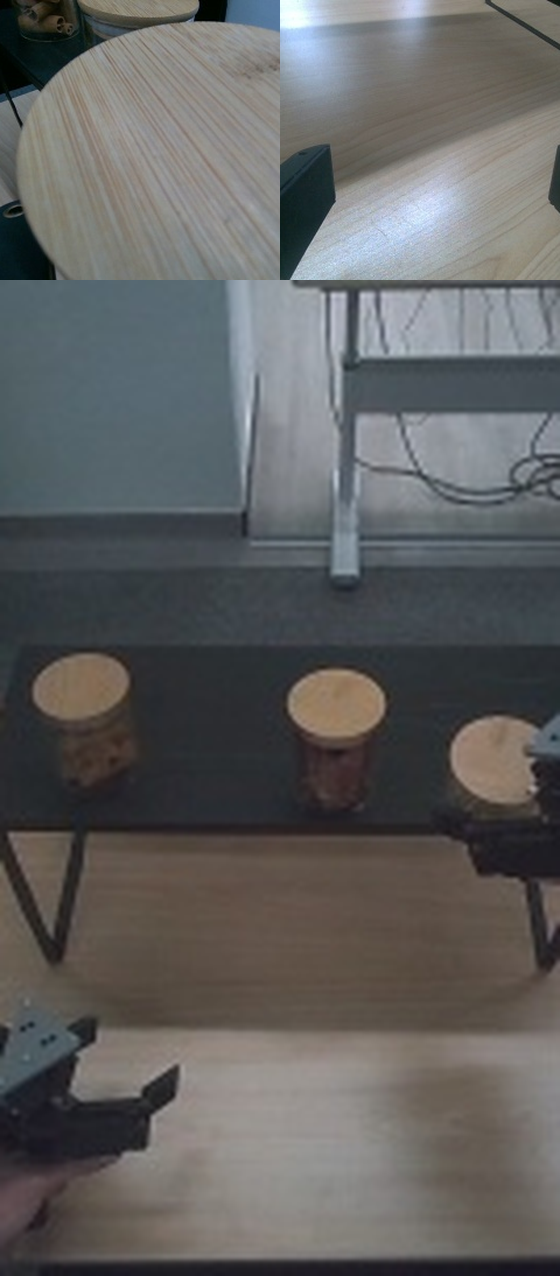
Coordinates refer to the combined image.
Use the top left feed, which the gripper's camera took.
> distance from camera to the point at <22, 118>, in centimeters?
51.8 cm
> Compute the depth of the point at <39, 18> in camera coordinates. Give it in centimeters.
27.3 cm
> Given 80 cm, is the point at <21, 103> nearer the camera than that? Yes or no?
Yes
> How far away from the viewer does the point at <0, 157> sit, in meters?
0.448 m
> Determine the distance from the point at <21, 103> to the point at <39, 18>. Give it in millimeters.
315 mm
